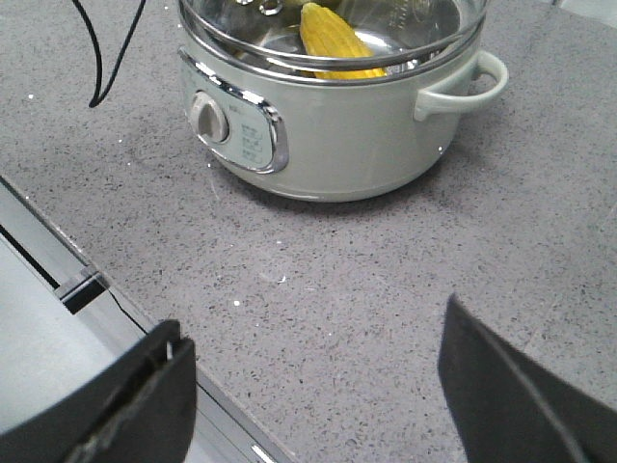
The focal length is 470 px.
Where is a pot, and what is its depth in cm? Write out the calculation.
Pixel: (328, 126)
Opposite edges: (184, 101), (491, 101)
Size in pixels = 491 - 184 = 307 px
True size: about 22.5 cm
Distance = focal length * true size / size in pixels = 470 * 22.5 / 307 = 34.4 cm
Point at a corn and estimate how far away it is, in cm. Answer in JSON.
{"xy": [333, 43], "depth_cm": 40.5}
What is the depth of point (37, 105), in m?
0.495
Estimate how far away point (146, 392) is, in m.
0.088
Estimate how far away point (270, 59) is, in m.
0.308
